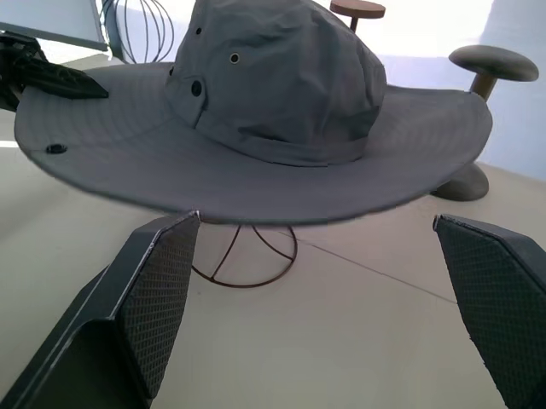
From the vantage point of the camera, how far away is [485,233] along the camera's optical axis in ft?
0.264

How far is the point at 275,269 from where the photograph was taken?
361 millimetres

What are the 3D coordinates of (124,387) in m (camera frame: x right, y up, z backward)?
(-0.028, -0.035, -0.064)

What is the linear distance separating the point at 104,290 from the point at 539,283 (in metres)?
0.083

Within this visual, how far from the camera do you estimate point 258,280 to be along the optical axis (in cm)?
34.8

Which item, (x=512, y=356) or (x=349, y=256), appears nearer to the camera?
(x=512, y=356)

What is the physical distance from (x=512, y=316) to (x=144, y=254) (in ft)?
0.256

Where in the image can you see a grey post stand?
(485, 63)

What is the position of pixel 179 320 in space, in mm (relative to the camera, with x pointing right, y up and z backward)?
(-22, -29, -84)

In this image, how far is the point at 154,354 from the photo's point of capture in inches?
2.75

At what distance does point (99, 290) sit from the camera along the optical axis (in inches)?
2.45

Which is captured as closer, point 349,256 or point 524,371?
point 524,371

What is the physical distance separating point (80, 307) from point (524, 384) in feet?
0.285

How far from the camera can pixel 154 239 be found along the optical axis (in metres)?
0.074

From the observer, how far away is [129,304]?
61 millimetres

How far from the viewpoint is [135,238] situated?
75mm

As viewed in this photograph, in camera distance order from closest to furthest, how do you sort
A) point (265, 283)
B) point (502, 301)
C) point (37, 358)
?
point (37, 358) < point (502, 301) < point (265, 283)
